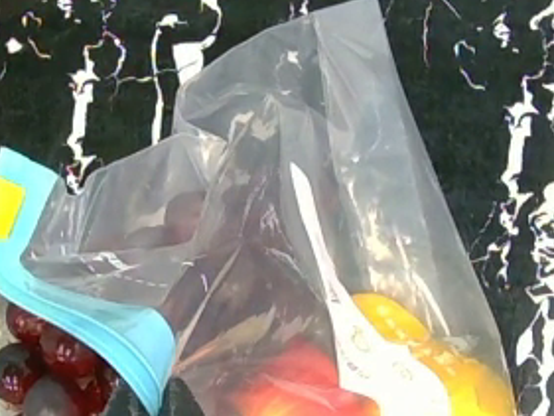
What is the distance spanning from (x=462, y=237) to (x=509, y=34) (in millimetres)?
88

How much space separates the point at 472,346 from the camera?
342 millimetres

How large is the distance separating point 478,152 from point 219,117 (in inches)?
4.41

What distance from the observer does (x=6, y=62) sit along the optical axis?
346mm

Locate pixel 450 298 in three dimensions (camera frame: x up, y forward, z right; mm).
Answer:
(-40, 343, 73)

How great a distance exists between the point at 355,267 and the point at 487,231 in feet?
0.201

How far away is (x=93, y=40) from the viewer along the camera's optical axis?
348mm

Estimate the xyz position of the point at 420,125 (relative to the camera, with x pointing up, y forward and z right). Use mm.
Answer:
(35, 351, 61)

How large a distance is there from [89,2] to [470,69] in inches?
6.64

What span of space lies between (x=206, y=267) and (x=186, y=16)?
11.1 centimetres

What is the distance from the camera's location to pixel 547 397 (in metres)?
0.347

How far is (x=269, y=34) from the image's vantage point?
0.350 m

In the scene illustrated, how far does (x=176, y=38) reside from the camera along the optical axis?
0.349m

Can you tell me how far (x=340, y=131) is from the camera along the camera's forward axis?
34.5 centimetres

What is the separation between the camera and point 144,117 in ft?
1.138

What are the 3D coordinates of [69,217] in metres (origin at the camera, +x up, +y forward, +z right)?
(-0.004, 0.340, -0.093)

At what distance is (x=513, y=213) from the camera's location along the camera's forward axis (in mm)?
350

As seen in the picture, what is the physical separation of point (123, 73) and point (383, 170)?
0.122 meters
